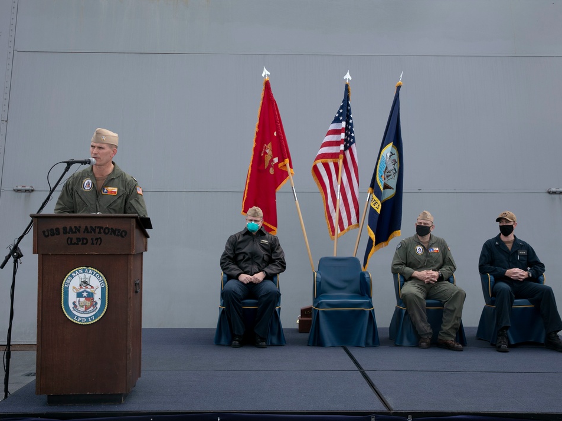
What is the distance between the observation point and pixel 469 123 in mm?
5780

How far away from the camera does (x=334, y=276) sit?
487 centimetres

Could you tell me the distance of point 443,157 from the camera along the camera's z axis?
18.8ft

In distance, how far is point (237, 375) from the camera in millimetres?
3212

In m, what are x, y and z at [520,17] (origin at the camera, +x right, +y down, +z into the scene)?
(2.92, -2.34, 5.90)

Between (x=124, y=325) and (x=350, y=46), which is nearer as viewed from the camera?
(x=124, y=325)

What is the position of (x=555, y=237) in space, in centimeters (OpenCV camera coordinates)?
(318, 32, 563)

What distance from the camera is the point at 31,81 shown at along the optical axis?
5.70 m

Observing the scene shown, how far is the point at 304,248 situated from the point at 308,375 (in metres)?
2.52

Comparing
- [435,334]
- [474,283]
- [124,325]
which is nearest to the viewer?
[124,325]

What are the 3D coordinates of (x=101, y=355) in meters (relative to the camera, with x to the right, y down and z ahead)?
(-0.94, 0.76, 2.54)

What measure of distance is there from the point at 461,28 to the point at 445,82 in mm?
722

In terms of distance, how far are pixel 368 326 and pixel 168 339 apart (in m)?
1.91

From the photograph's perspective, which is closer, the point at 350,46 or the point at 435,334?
the point at 435,334

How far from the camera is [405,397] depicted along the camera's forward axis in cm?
271

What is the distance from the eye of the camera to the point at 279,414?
2.46m

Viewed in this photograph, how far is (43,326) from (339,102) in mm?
4293

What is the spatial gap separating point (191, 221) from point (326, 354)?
2428mm

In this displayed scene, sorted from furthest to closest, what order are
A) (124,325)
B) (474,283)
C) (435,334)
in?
(474,283) → (435,334) → (124,325)

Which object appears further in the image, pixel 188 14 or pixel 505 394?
pixel 188 14

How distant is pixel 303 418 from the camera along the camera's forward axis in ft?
7.99

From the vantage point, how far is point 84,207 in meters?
3.11

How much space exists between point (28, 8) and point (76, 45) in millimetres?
735
